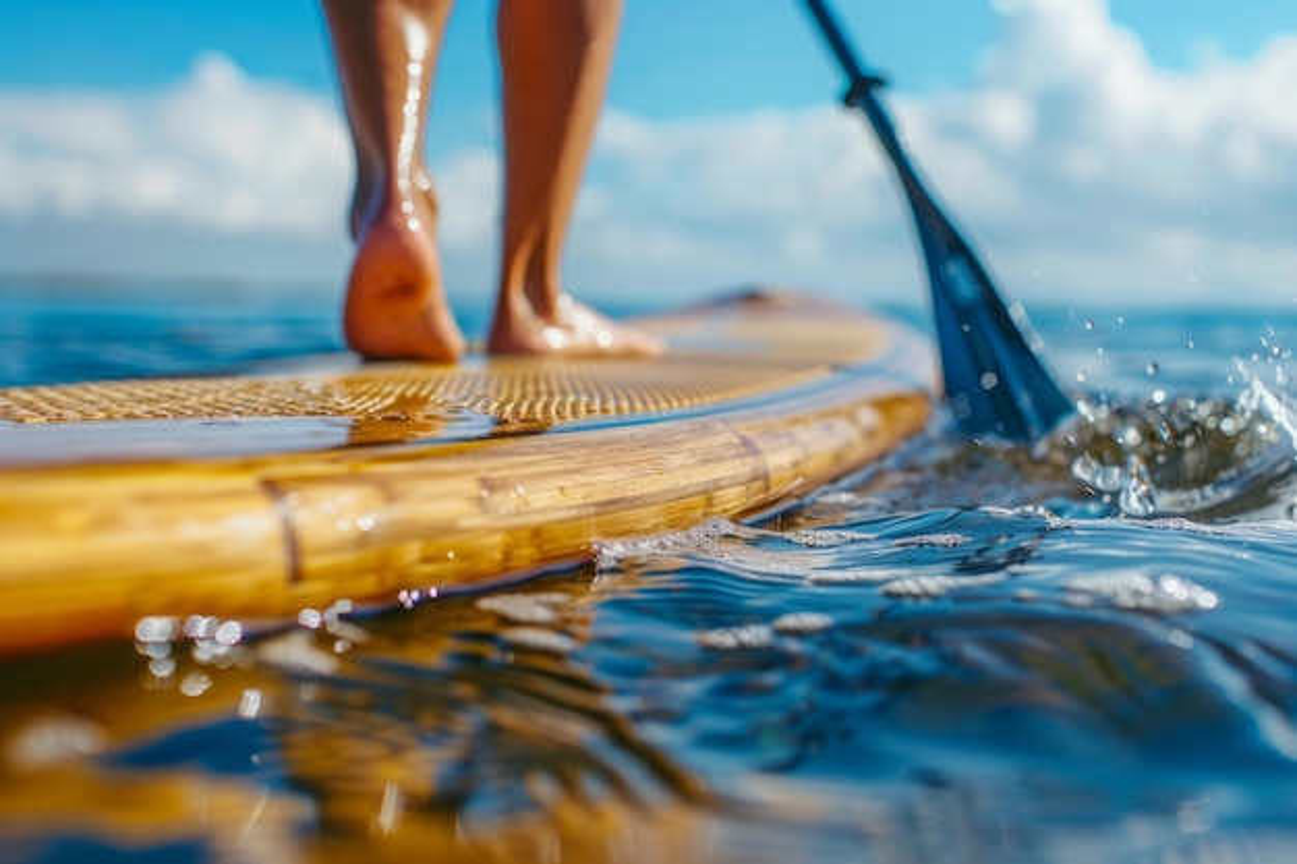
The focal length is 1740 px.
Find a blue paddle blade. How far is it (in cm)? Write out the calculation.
Pixel: (987, 353)
Edge pixels: (925, 231), (1030, 440)
Span in pixels = sqrt((1030 - 925)^2 + (440 - 231)^2) = 234 px
Physical span ≈ 29.0 cm
Distance = focal length * physical span / span in pixels = 1740 * 29.0 / 234 = 215.6 cm
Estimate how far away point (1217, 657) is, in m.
1.19
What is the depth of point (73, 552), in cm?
111.7
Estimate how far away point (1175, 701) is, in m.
1.16
